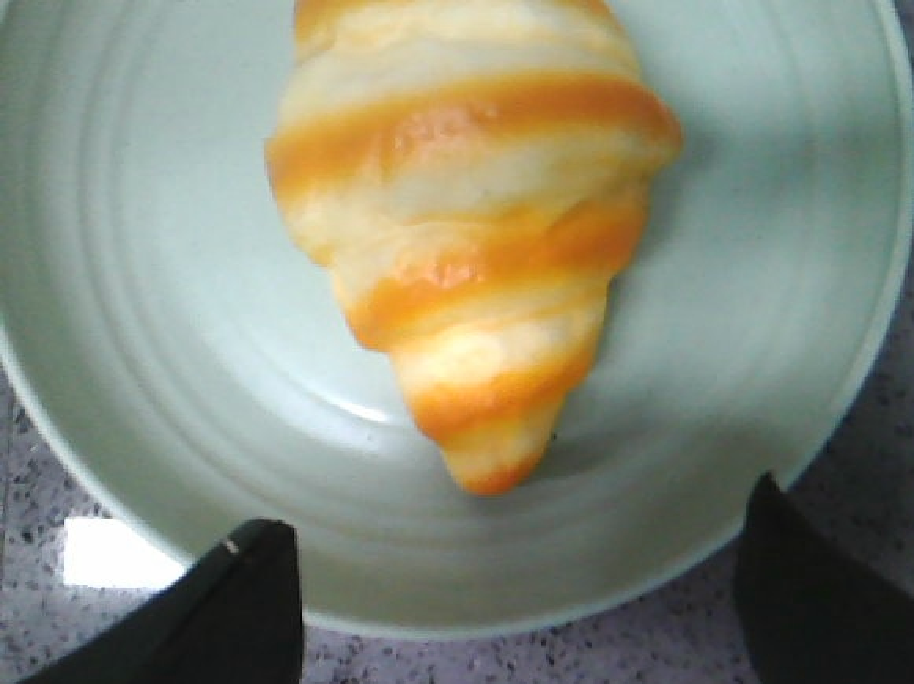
**In 3D, how far are the fingertips from the pale green plate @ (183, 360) in mm? Just the number.**
98

**Are the gripper fingertips closer than 120 mm to the bread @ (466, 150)?**
Yes.

